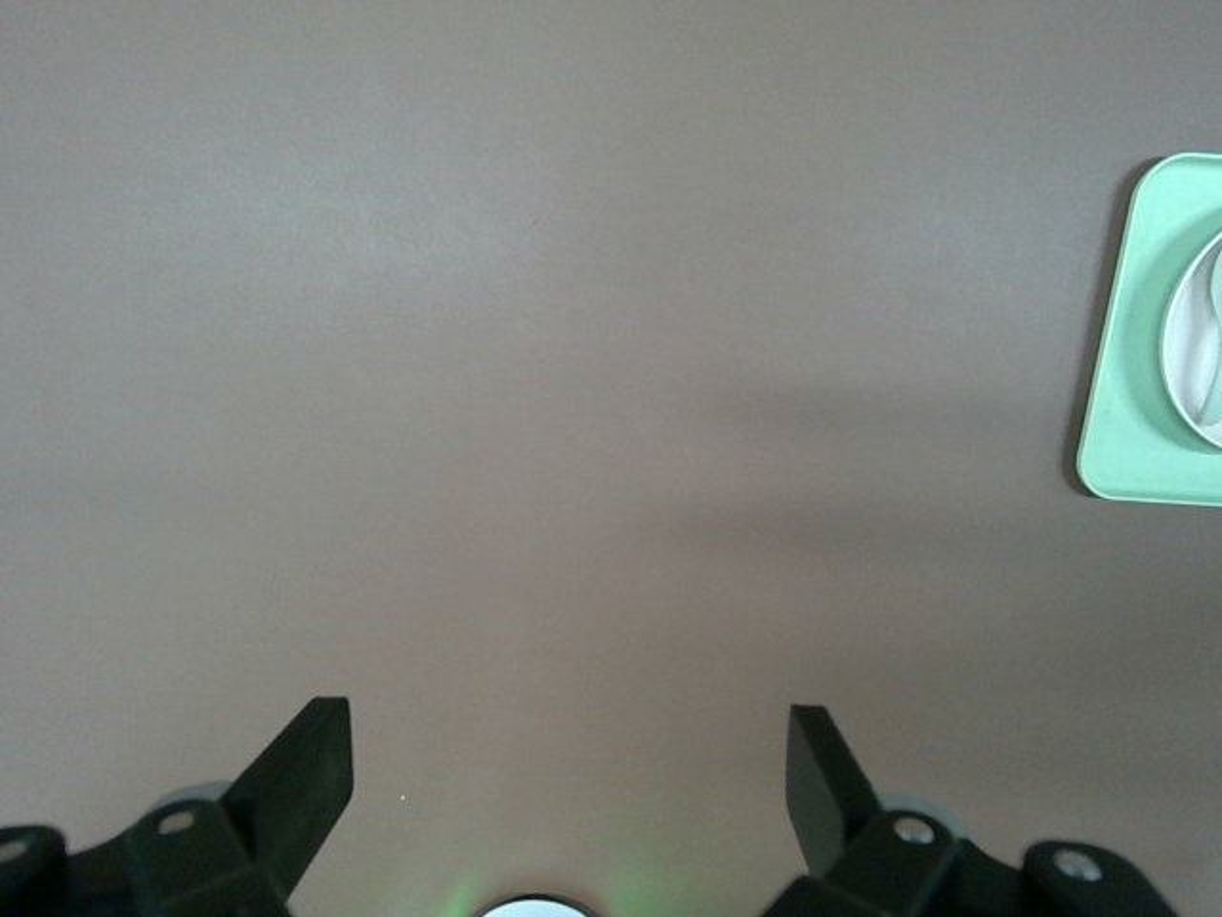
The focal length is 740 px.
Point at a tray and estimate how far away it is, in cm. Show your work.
Location: (1138, 453)
Edges: (1149, 170), (1149, 501)
Apparent span = 501 - 170 = 331 px
Real span ≈ 25.8 cm
Distance = focal length · real span / apparent span = 740 · 25.8 / 331 = 57.7 cm
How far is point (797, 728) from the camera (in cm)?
14.3
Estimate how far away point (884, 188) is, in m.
0.557
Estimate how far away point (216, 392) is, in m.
0.585
